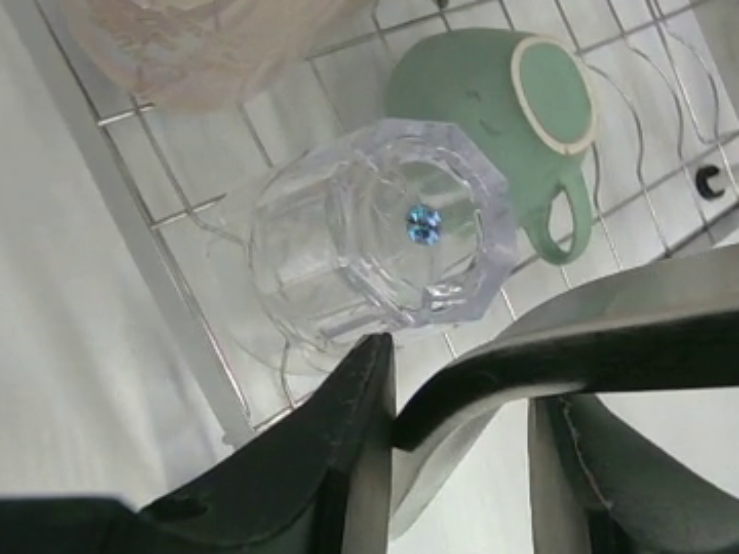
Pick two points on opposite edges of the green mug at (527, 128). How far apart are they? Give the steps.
Real size: about 8.6 cm
Endpoints: (431, 37), (586, 184)
Size in pixels = sqrt((586 - 431)^2 + (184 - 37)^2) = 214 px
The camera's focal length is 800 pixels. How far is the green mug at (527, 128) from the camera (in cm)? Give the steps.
Depth = focal length * real size / size in pixels = 800 * 8.6 / 214 = 32.1 cm
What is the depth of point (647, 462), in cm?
8.9
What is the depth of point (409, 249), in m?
0.255
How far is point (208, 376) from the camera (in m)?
0.335
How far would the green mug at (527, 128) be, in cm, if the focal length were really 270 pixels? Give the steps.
Depth = focal length * real size / size in pixels = 270 * 8.6 / 214 = 10.9 cm
